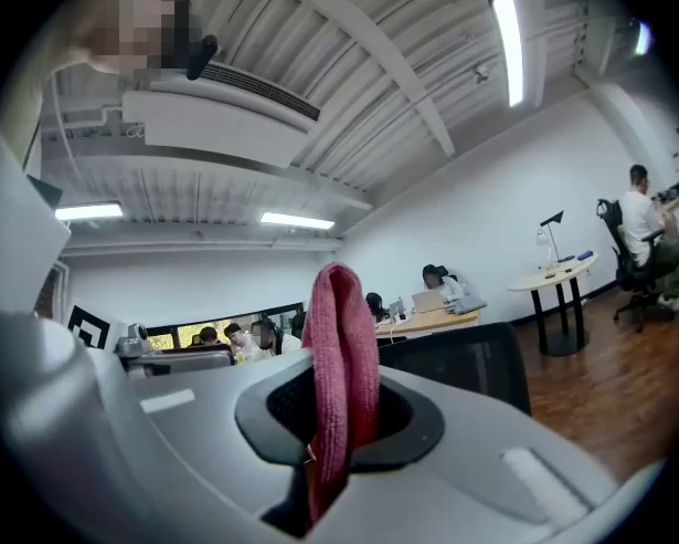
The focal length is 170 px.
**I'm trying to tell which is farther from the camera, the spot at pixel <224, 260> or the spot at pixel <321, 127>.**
The spot at pixel <224, 260>.

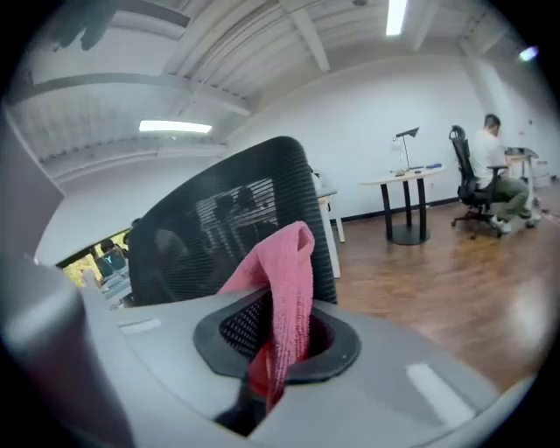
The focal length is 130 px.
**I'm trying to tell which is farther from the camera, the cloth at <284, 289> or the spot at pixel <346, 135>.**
The spot at pixel <346, 135>.

